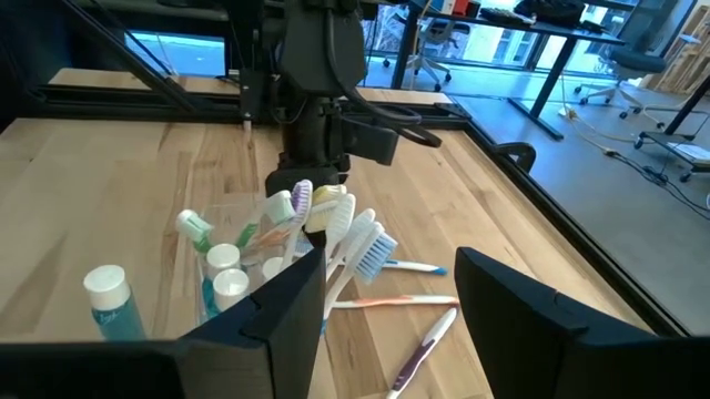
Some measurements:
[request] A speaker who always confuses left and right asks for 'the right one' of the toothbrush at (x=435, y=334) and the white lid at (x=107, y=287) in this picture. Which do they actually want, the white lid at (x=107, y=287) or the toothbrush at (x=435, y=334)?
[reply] the white lid
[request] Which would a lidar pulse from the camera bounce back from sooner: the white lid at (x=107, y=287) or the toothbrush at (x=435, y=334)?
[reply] the white lid
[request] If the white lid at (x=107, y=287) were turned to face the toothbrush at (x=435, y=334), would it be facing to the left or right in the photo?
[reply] right
